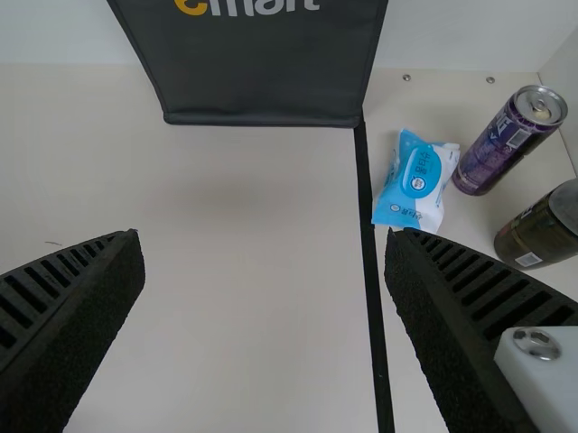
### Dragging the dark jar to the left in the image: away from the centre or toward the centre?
toward the centre

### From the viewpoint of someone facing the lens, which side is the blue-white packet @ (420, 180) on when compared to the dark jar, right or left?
right

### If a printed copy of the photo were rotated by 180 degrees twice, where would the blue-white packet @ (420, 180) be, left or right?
right

